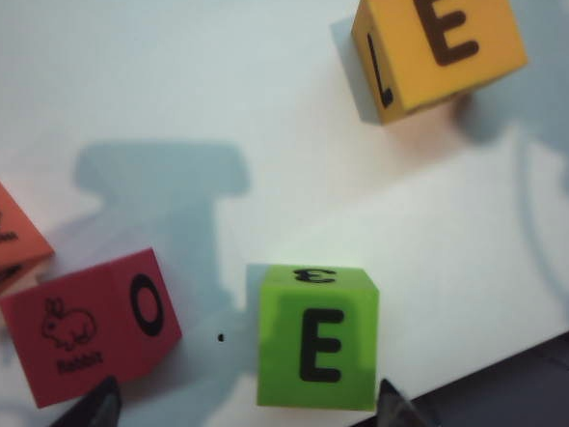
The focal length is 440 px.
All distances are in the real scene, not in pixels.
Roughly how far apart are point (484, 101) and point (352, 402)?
0.156m

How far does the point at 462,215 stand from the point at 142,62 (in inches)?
7.13

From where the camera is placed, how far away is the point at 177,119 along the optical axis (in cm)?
22.7

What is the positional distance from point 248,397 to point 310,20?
197 mm

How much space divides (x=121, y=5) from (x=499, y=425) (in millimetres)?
637

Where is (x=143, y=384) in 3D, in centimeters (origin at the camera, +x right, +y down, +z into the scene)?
(-7.6, 9.2, 23.6)

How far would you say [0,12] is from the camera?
0.752 ft

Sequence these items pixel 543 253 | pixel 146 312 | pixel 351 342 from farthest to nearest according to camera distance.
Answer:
pixel 543 253 > pixel 146 312 > pixel 351 342

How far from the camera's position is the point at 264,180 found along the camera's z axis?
8.93 inches

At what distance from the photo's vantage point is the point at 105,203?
0.760 feet

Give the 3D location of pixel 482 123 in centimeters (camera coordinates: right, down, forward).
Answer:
(9.9, -4.5, 21.9)

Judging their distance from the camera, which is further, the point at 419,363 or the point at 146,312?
the point at 419,363

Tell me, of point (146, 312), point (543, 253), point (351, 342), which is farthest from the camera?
point (543, 253)

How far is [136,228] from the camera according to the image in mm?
232

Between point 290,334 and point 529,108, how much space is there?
0.529ft

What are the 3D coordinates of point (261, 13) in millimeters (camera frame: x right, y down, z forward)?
(-11, -100, 222)

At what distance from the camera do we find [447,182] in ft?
0.728

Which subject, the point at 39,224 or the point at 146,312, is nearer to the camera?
the point at 146,312

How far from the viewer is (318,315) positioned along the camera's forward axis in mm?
179

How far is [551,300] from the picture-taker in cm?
22.2

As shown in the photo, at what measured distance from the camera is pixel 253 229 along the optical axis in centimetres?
22.8

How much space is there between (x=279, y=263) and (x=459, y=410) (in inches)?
22.11

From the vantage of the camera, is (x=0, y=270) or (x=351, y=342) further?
(x=0, y=270)
